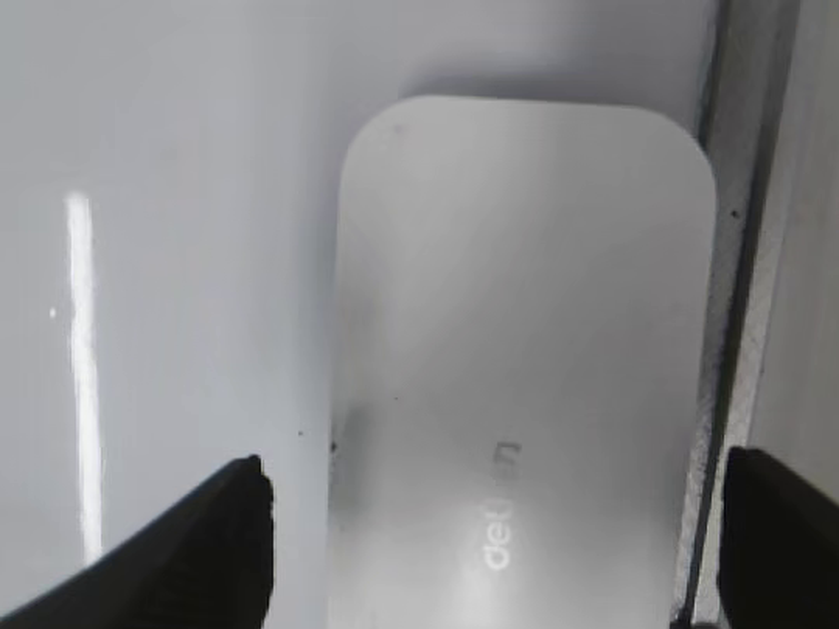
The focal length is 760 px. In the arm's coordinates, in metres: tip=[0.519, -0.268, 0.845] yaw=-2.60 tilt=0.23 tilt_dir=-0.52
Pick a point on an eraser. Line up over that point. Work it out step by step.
Eraser: pixel (521, 420)
Going straight down, the gripper lands at: (502, 462)
Gap right in the image ~ 0.003 m
Gap up in the image ~ 0.007 m
Image right, in the arm's axes = (cos(yaw), sin(yaw)) = (cos(-2.60), sin(-2.60)) = (-0.857, -0.516)
Image up, in the arm's axes = (-sin(yaw), cos(yaw)) = (0.516, -0.857)
Move = gap right * image right + gap up * image up = 0.003 * (-0.857, -0.516) + 0.007 * (0.516, -0.857) = (0.001, -0.008) m
New position = tip + move = (0.519, -0.268) + (0.001, -0.008) = (0.520, -0.276) m
Length of the move = sqrt(0.001**2 + (-0.008)**2) = 0.008 m
Lined up before the move (within 0.02 m)? 0.008 < 0.02, so yes
